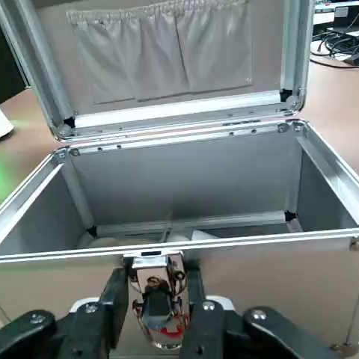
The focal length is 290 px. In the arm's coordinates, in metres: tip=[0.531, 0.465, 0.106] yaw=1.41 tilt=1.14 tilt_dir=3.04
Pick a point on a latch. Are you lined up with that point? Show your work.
Latch: pixel (158, 303)
Where the gripper would land, going straight down: (157, 282)
Gap right in the image ≈ 0.001 m
Gap up in the image ≈ -0.013 m
Image right, in the arm's axes = (cos(yaw), sin(yaw)) = (cos(1.41), sin(1.41)) = (0.160, 0.987)
Image up, in the arm's axes = (-sin(yaw), cos(yaw)) = (-0.987, 0.160)
Move = gap right · image right + gap up · image up = 0.001 · (0.160, 0.987) + (-0.013) · (-0.987, 0.160) = (0.013, -0.001) m
New position = tip + move = (0.531, 0.465) + (0.013, -0.001) = (0.544, 0.464) m
Length of the move = √(0.013² + (-0.001)²) = 0.013 m
Lined up (within 0.02 m)? 0.013 < 0.02, so yes
